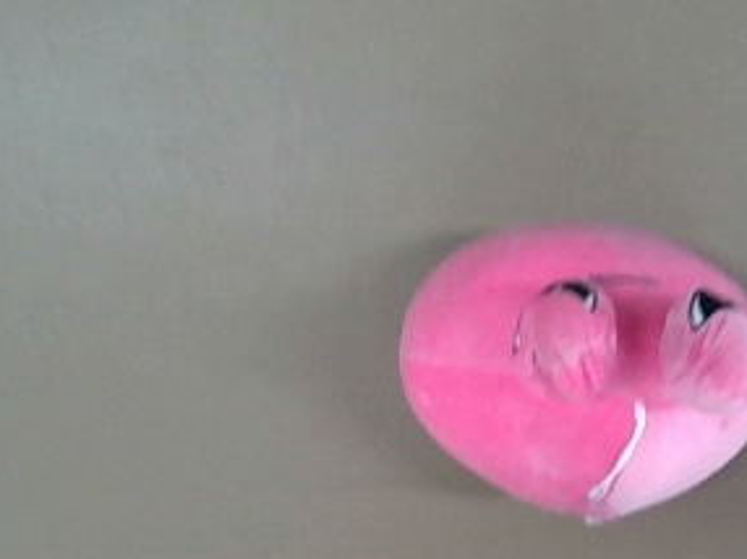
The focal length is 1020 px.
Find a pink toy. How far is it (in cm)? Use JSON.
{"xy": [591, 364], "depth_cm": 41.8}
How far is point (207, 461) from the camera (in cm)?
58.9
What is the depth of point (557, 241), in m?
0.48
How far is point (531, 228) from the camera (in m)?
0.58
